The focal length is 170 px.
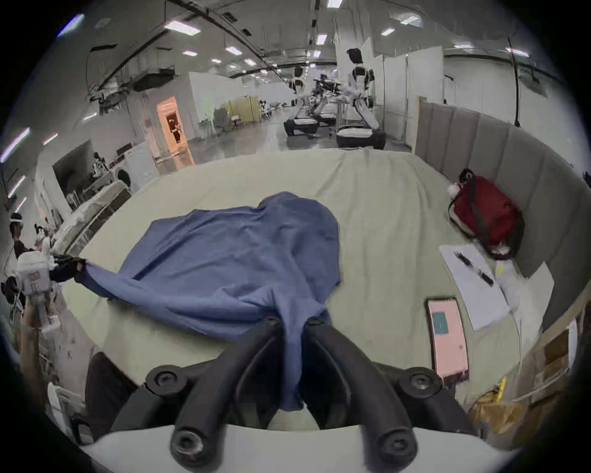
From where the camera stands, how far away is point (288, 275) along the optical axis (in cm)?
31.1

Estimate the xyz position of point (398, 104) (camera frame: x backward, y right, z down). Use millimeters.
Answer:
(-2243, 1912, -2457)

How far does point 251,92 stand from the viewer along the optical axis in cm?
538.5

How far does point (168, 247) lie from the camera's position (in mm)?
408

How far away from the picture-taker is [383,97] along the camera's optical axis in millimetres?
2721

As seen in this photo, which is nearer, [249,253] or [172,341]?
[172,341]

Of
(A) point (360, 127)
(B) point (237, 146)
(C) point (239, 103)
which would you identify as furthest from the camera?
(C) point (239, 103)

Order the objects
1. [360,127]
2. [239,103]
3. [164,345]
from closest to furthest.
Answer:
1. [164,345]
2. [360,127]
3. [239,103]

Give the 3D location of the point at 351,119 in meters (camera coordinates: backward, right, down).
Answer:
(-3.862, 1.497, -3.146)

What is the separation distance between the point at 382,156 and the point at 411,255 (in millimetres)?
688

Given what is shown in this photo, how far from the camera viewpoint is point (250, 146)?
10.826ft

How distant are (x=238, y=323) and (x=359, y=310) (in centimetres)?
19.6

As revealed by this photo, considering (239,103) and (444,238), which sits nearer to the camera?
(444,238)

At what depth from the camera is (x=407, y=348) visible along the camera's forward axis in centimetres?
20.0

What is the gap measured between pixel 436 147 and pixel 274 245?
0.918 meters

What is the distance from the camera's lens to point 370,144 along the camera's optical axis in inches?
78.35

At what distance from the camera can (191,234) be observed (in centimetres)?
43.7

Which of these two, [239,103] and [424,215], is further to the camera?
[239,103]

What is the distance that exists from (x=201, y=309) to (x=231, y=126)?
7491 millimetres

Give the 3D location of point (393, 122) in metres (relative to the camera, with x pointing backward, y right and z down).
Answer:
(-2.636, 1.953, -2.287)

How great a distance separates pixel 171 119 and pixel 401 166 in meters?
8.231

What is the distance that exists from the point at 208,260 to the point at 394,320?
1.305ft

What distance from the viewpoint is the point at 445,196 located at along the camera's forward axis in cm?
47.7
